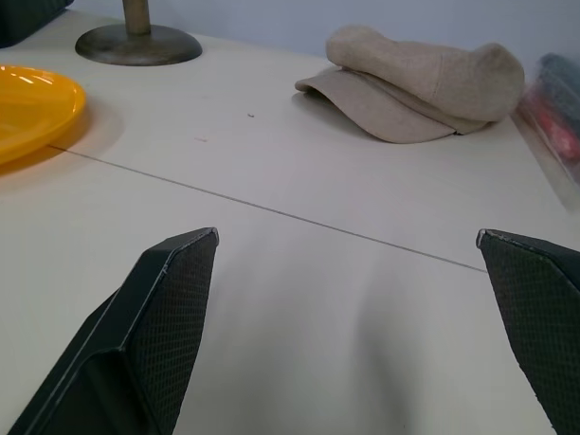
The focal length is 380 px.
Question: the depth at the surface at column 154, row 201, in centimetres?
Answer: The surface at column 154, row 201 sits about 25.6 centimetres away.

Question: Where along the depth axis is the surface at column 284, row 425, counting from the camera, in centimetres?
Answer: I'd estimate 14.4 centimetres.

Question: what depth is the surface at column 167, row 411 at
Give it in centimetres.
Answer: 6.8 centimetres from the camera.

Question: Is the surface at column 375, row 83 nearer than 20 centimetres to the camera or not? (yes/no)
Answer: no

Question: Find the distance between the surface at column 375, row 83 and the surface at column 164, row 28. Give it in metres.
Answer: My estimate is 0.327 metres.

